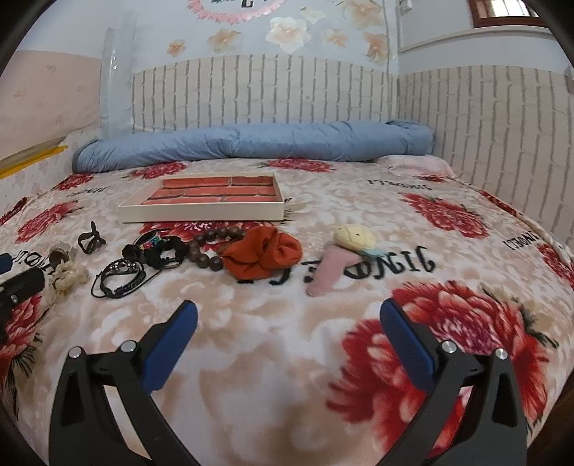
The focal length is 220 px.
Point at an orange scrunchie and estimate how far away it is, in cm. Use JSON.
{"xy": [266, 250], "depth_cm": 22.3}
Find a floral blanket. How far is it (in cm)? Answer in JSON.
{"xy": [282, 376], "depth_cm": 14.3}
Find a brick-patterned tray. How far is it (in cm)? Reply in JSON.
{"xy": [202, 196], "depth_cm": 48.5}
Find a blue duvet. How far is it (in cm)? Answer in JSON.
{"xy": [341, 141], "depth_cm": 92.8}
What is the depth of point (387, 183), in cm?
68.0
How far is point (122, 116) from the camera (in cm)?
103.0
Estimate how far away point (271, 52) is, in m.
1.019
